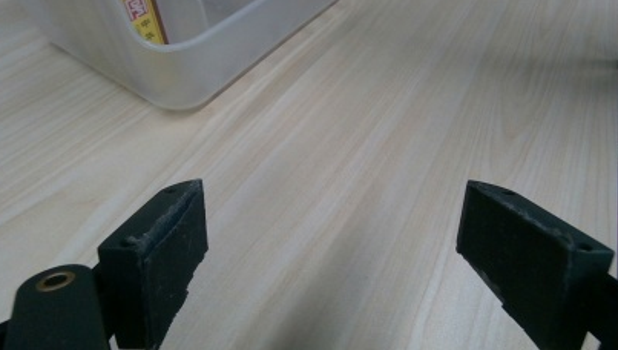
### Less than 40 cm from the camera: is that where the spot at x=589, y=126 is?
yes

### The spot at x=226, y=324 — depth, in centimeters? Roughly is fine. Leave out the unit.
13

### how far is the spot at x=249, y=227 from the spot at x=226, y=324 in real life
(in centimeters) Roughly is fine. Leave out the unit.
4

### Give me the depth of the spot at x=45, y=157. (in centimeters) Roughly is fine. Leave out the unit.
17

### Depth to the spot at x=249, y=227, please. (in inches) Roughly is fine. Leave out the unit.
6

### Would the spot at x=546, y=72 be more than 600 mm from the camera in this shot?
no

